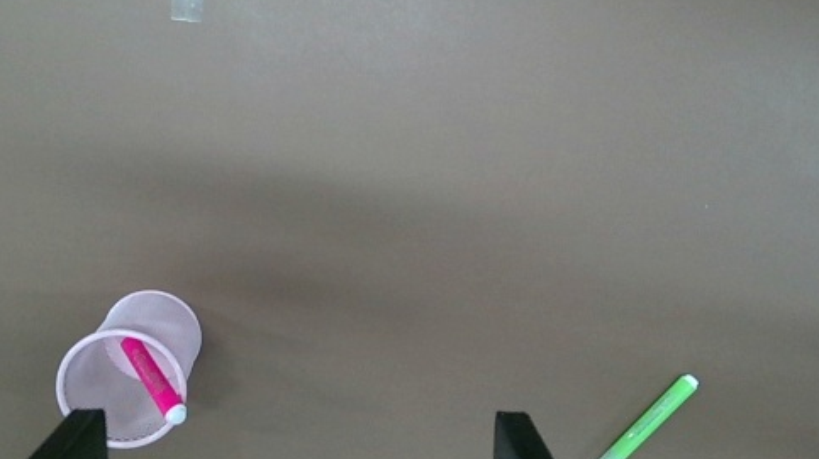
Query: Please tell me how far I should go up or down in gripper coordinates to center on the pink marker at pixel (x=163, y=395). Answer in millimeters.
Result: 116 mm down.
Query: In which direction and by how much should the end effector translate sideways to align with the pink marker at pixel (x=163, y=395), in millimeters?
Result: 117 mm left.
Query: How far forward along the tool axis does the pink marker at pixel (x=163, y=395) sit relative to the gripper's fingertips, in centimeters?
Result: 29 cm.
